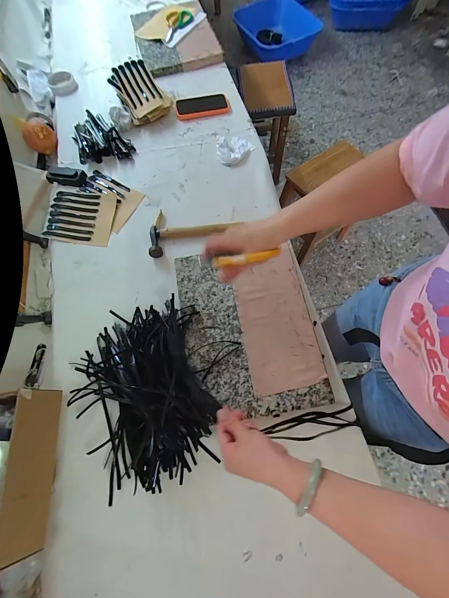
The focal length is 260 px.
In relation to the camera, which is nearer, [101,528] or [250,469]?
[250,469]

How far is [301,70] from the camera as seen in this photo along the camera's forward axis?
2.106 metres

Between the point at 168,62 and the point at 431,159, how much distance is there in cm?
101.6

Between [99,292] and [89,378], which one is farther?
[99,292]

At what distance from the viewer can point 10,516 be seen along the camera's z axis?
1.415 ft

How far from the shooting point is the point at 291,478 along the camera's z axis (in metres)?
0.338

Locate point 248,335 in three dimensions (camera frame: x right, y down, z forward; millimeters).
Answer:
(52, 78, 569)

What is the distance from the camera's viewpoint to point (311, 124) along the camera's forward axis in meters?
1.900

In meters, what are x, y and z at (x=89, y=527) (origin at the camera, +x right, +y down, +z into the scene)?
(-0.244, 0.412, 0.475)

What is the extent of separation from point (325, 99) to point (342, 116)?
9.73 inches

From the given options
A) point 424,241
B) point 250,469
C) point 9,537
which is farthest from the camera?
point 424,241

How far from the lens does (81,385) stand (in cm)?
54.8

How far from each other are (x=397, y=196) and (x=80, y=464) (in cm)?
71.4

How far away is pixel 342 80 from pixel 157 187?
90.96 inches

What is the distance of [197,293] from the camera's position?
608 millimetres

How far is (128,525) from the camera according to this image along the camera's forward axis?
1.549ft

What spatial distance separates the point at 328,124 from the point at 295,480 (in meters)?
2.271

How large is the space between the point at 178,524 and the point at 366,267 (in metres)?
1.422

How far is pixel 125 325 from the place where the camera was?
597 millimetres

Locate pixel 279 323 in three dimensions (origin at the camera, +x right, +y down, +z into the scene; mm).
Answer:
(120, 54, 576)

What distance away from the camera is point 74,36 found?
1002 mm

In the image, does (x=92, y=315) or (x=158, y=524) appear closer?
(x=158, y=524)

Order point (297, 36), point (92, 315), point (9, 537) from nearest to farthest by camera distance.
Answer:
point (9, 537), point (92, 315), point (297, 36)
